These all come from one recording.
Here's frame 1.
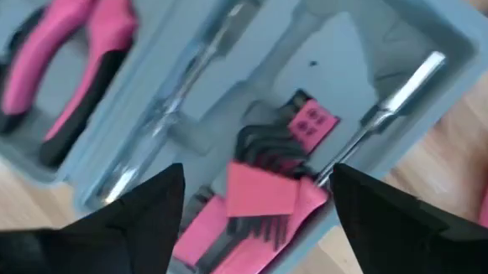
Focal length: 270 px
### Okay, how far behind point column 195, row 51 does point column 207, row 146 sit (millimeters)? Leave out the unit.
20

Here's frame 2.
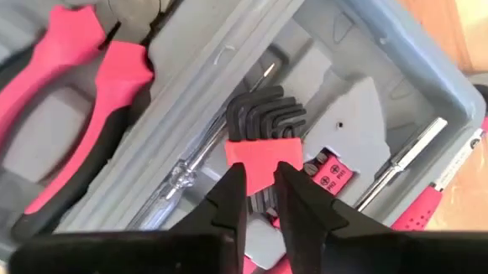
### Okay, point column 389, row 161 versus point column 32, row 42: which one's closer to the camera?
point column 32, row 42

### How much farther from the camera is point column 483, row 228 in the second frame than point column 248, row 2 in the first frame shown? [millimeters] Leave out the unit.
60

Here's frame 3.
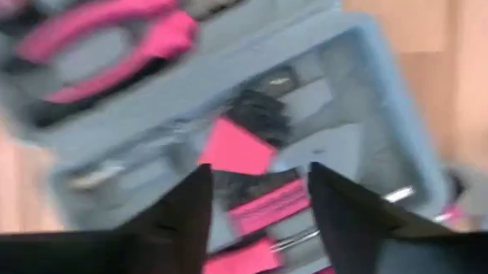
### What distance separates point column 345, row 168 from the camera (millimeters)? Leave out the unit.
173

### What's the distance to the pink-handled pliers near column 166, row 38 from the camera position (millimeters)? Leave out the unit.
144

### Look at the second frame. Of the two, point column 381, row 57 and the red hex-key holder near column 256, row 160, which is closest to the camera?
red hex-key holder near column 256, row 160

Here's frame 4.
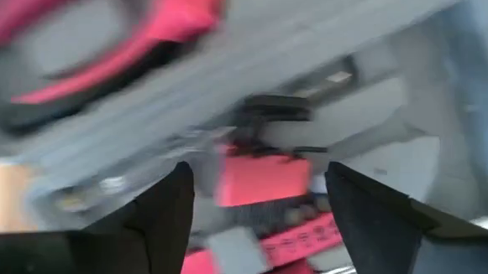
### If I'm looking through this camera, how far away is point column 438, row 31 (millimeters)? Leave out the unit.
121

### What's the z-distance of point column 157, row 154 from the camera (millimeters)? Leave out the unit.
133

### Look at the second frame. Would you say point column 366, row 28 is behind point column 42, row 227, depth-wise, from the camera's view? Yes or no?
yes

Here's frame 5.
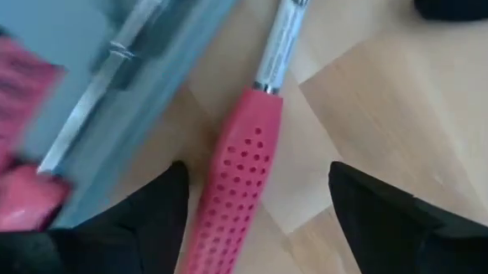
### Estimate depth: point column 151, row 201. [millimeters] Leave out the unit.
72

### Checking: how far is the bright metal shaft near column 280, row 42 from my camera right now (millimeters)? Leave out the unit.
107

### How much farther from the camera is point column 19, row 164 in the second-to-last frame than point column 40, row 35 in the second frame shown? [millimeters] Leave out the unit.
29

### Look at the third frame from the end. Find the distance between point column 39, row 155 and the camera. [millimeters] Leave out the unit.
169

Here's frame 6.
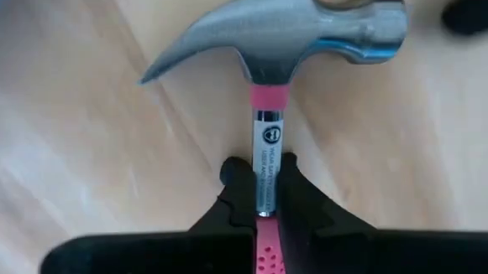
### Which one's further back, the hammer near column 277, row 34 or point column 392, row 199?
point column 392, row 199

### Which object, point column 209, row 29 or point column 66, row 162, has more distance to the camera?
point column 66, row 162

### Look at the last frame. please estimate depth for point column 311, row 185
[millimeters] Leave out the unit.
88

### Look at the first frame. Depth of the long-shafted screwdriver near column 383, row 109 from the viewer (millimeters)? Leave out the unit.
135

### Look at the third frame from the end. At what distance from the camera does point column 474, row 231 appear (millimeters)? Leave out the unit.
63

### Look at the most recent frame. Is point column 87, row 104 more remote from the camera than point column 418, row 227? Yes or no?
no

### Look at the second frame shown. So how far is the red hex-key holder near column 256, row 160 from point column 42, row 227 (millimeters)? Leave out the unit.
99

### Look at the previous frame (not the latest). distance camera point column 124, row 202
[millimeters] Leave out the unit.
71

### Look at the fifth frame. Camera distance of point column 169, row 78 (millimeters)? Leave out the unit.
105

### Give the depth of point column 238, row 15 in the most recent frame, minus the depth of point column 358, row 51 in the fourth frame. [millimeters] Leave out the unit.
-49

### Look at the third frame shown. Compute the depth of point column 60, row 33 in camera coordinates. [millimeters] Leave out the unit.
146

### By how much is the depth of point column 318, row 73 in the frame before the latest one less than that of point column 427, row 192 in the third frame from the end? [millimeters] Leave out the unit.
28

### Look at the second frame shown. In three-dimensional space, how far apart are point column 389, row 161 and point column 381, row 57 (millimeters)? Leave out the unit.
57

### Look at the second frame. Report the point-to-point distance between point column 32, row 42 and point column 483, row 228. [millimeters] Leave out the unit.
285

